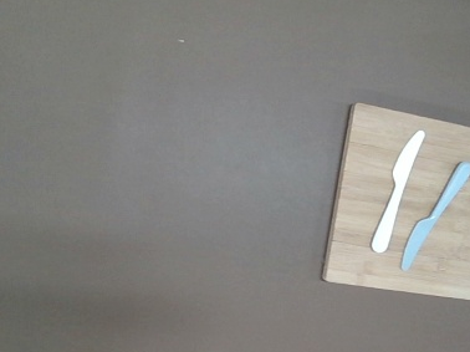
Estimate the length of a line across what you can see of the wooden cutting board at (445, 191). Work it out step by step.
True span ≈ 23.5 cm
Edge pixels: (427, 293), (458, 126)
Span in the image = √((458 - 427)² + (293 - 126)²) = 170 px
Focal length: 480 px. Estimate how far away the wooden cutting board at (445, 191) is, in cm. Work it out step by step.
Depth = focal length × true span / span in the image = 480 × 23.5 / 170 = 66.4 cm
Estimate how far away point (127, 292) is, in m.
0.604
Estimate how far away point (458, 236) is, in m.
0.676
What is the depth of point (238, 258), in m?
0.628
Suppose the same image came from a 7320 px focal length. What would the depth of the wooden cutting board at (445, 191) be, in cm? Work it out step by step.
Depth = focal length × true span / span in the image = 7320 × 23.5 / 170 = 1011.9 cm
